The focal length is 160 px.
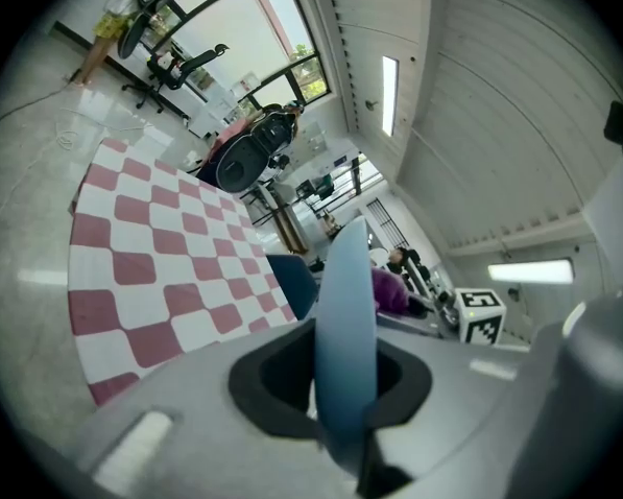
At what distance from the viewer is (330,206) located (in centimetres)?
638.3

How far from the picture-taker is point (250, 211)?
2.56 m

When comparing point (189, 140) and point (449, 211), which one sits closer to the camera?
point (189, 140)

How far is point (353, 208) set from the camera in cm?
624.5

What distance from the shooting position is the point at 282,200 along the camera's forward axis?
2.51 metres

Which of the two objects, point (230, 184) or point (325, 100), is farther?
point (325, 100)

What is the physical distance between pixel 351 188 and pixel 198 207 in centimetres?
630.9

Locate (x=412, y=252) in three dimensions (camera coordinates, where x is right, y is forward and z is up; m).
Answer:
(1.938, 2.693, -0.061)

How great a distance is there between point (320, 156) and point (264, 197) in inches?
113.34

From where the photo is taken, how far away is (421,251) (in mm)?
5475

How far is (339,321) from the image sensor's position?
79mm

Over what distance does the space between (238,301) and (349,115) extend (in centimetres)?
454.5

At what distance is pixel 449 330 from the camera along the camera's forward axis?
0.15 m

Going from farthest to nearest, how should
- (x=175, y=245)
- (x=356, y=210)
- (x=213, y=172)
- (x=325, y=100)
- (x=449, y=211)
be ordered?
(x=356, y=210)
(x=325, y=100)
(x=449, y=211)
(x=213, y=172)
(x=175, y=245)

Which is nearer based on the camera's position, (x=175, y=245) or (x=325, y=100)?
(x=175, y=245)

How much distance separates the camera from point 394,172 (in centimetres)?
296.7

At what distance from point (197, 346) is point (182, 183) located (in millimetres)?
481

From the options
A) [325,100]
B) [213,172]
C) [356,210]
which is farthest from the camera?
[356,210]

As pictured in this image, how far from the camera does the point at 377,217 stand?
19.843 feet

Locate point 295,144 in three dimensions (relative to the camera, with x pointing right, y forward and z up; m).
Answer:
(-0.356, 2.995, 2.257)

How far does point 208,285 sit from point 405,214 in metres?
6.92

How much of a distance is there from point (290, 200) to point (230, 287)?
89.17 inches

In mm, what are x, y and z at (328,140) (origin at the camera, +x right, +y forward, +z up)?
(427, 3696, 2943)
